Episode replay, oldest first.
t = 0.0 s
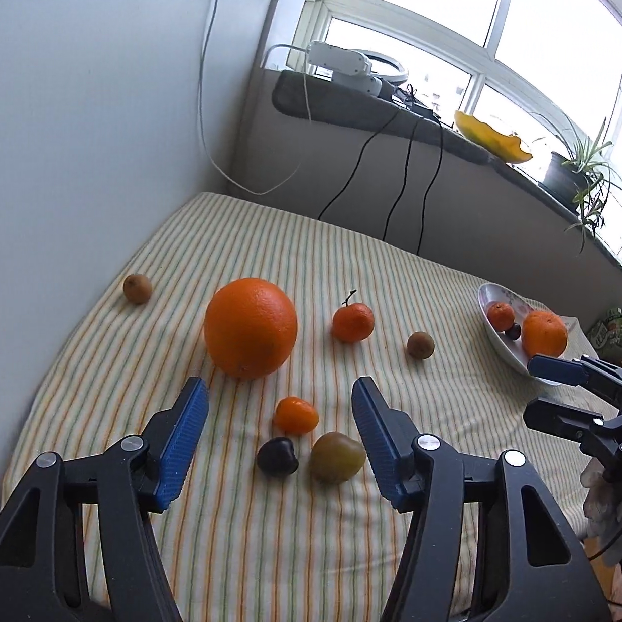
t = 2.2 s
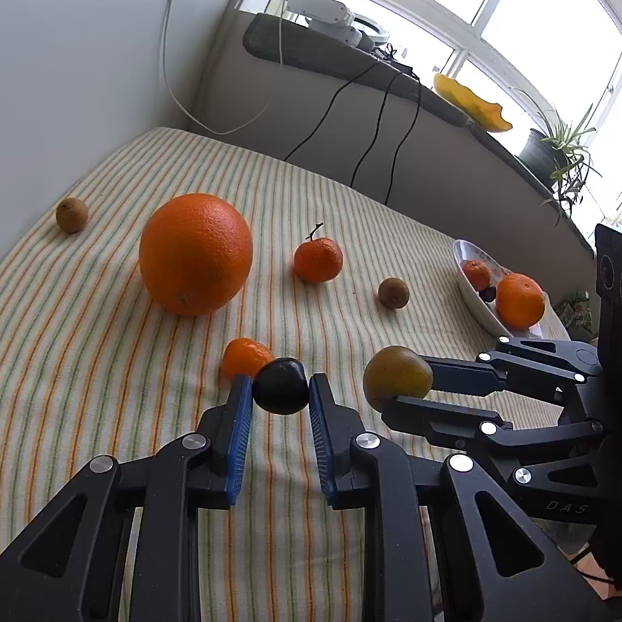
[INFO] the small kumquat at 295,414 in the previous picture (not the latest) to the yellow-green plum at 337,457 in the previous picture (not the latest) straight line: 4 centimetres.
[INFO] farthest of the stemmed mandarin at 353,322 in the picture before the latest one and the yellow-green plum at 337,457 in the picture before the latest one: The stemmed mandarin.
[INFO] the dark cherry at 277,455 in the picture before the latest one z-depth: 16 centimetres.
